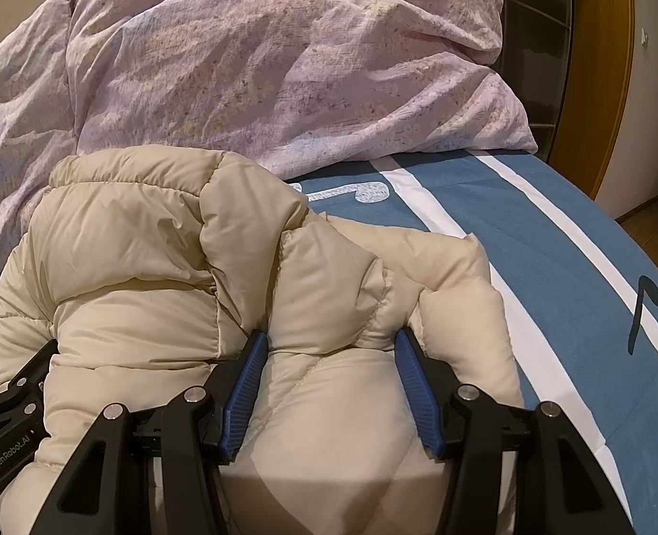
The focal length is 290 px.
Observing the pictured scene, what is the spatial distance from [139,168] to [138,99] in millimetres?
195

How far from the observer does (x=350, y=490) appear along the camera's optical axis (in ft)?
0.22

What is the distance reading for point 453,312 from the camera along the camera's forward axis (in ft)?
0.34

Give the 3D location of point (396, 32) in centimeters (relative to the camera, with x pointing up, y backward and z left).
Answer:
(21.9, -20.5, -6.3)

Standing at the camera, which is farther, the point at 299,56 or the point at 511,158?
the point at 511,158

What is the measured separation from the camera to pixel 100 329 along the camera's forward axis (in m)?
0.09

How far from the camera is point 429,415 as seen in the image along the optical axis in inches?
2.82

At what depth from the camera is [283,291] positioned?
0.11 meters

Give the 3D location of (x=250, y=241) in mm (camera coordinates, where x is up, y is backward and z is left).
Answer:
(9, -102, 28)

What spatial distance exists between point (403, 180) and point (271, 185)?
0.19 metres

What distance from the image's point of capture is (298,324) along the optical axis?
0.357 feet

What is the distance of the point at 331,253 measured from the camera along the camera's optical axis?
0.359ft

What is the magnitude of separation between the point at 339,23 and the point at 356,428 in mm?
278

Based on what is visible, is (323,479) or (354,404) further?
(354,404)

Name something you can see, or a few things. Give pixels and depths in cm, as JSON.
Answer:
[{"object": "sheet", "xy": [571, 264], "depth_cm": 17.7}, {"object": "jacket", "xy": [142, 264], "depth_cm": 9.3}]

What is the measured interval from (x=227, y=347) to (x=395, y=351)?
0.07 metres

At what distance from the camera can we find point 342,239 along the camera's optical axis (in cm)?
11.5

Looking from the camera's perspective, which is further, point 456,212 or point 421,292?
point 456,212
